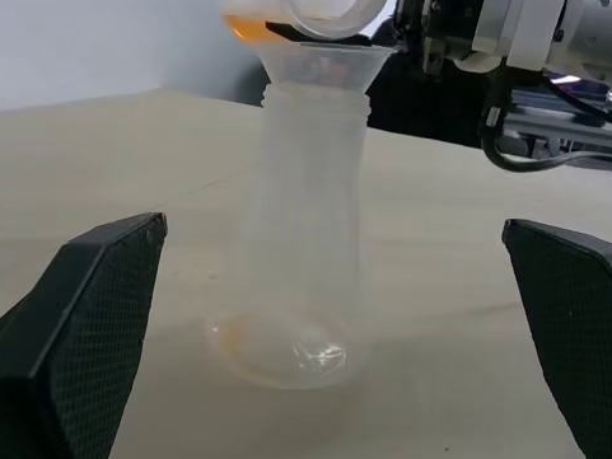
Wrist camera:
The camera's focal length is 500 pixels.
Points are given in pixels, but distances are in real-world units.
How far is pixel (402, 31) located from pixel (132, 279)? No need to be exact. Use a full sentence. Measured point to point, pixel (402, 31) and pixel (132, 279) are 22 cm apart.
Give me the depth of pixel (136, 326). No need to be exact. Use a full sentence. Pixel (136, 326) appears at a camera distance of 9 cm.
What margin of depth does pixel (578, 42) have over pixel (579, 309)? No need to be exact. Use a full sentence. From the camera, pixel (578, 42) is more distant than pixel (579, 309) by 16 cm.
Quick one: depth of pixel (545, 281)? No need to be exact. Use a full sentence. From the lens, pixel (545, 281) is about 9 cm away.
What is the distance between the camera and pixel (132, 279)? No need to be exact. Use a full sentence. The camera is separated from pixel (132, 279) by 8 cm.
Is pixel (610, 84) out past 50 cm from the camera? No.
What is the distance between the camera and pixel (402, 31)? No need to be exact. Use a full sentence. Seen from the camera, pixel (402, 31) lies at a depth of 26 cm.
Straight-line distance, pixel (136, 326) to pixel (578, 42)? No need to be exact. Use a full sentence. The direct distance between pixel (136, 326) and pixel (578, 42) works out to 25 cm.
